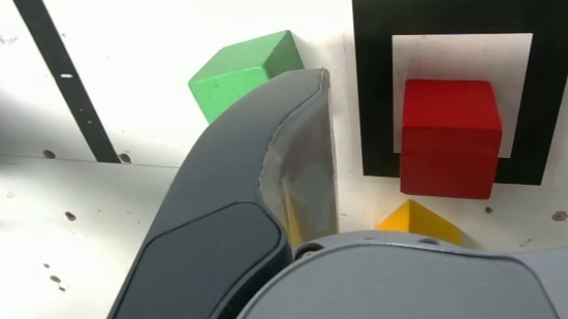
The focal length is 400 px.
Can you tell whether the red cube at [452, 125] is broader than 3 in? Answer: No.
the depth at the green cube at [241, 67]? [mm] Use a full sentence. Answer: The green cube at [241, 67] has a depth from the camera of 174 mm.
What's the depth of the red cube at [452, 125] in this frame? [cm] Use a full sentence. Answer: The camera is separated from the red cube at [452, 125] by 16.6 cm.
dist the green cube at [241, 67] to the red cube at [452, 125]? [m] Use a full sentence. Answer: The actual distance between the green cube at [241, 67] and the red cube at [452, 125] is close to 0.093 m.
